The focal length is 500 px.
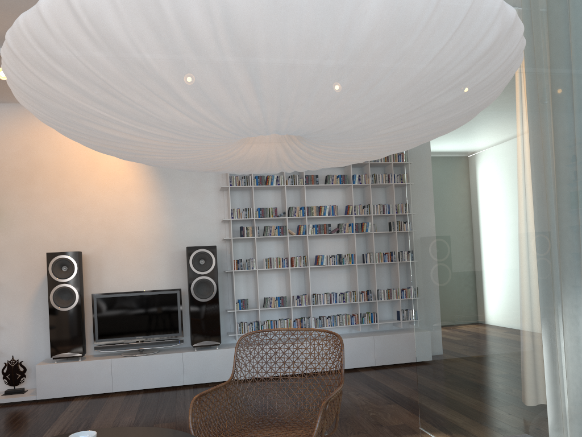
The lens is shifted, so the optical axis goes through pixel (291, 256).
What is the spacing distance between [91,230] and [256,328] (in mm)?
1896

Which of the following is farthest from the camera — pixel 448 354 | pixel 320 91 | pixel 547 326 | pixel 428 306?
pixel 428 306

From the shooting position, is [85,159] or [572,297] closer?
[572,297]

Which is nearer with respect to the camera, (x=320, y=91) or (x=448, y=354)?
(x=320, y=91)

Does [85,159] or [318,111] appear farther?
[85,159]

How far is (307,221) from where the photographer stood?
17.8 feet

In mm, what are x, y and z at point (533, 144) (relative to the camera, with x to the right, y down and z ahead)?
(1010, -466, 2094)

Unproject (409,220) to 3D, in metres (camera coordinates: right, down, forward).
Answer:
(0.77, -0.23, 3.25)

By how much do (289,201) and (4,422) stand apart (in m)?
3.26

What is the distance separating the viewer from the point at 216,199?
205 inches

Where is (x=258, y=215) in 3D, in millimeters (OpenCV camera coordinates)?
(-326, -415, 5098)

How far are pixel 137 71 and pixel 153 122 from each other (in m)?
0.21

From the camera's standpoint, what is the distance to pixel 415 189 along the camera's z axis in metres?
3.15

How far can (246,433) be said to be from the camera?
8.94 ft

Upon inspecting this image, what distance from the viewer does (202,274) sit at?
4844 mm

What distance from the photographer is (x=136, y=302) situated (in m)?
4.84

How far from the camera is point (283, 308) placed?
533 centimetres

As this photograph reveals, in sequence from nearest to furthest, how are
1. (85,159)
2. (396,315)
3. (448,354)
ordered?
(448,354) → (85,159) → (396,315)

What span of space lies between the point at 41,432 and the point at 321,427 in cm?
232

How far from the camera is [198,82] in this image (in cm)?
107

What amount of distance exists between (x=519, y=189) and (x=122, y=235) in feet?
12.7

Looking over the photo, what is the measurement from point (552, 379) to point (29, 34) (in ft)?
6.99

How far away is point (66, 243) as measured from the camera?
16.1 feet
